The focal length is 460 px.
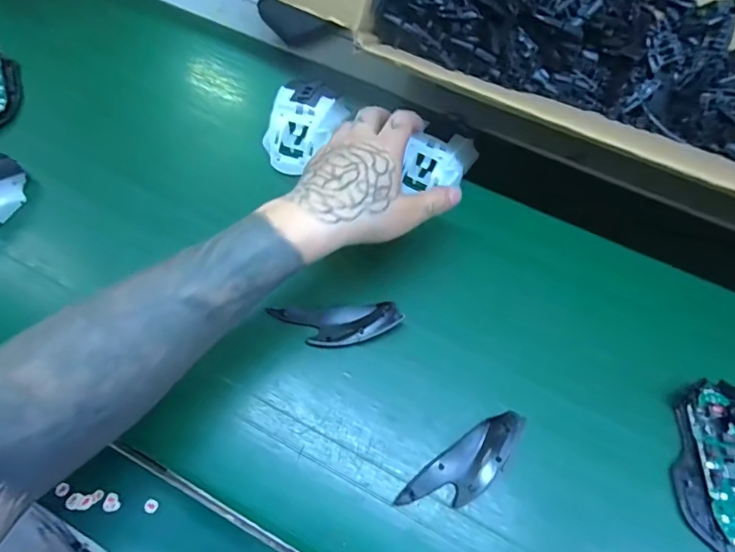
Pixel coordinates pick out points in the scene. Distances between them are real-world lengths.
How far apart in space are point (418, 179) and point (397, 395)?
7.65 inches

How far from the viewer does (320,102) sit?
0.426 metres

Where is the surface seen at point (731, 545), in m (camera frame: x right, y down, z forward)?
(0.234, 0.173, 0.293)

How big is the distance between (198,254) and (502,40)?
27.5 cm

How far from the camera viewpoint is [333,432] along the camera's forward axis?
0.325 m

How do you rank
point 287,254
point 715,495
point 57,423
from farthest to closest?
point 715,495 → point 287,254 → point 57,423

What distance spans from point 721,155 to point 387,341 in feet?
1.085

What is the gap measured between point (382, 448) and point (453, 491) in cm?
5.5

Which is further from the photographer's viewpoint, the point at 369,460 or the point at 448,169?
the point at 448,169

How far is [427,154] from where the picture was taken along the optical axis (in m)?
0.410

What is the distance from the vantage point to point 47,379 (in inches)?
8.77

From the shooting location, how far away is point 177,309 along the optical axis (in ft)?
0.835

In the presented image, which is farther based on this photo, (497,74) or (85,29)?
(85,29)

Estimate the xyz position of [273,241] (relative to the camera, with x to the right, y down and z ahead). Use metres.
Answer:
(-0.056, -0.021, 0.273)

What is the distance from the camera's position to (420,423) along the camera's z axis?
0.330 meters

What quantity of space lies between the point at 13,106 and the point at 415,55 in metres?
0.398

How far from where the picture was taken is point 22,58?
483 mm

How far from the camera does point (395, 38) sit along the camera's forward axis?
14.22 inches

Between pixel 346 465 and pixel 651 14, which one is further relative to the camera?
pixel 651 14

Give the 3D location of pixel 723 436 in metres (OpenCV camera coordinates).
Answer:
(0.251, 0.113, 0.321)

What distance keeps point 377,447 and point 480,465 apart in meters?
0.072

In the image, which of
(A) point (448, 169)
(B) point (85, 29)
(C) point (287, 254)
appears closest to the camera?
(C) point (287, 254)

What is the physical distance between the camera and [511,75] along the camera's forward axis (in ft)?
1.161
